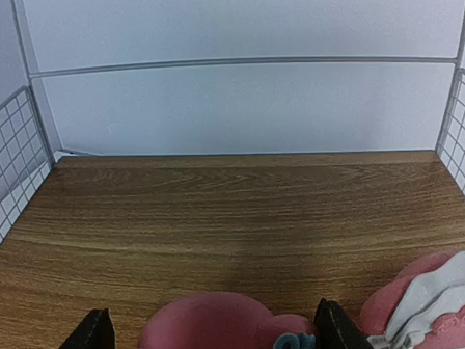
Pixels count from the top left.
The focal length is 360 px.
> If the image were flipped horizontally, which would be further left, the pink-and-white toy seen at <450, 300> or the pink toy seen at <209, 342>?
The pink-and-white toy.
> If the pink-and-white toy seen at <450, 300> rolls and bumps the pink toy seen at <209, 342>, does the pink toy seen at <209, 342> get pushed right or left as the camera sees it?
Left.
